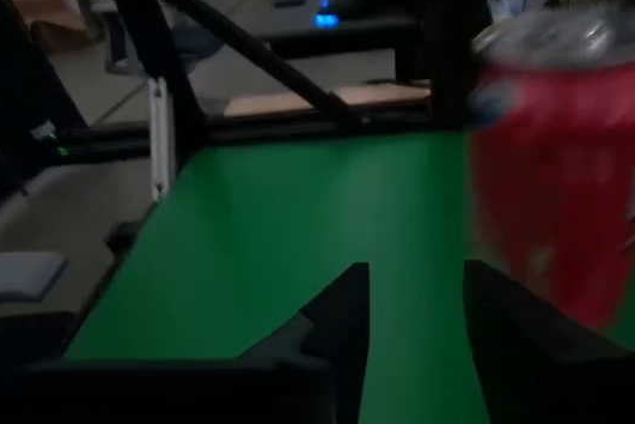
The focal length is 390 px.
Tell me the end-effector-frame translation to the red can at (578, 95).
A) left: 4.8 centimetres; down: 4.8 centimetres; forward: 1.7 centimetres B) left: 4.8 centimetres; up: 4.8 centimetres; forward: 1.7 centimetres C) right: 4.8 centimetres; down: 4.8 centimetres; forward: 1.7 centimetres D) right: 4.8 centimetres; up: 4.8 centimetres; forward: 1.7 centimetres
D

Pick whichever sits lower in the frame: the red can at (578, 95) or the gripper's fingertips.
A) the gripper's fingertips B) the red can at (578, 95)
A

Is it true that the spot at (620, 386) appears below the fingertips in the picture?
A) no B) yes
B

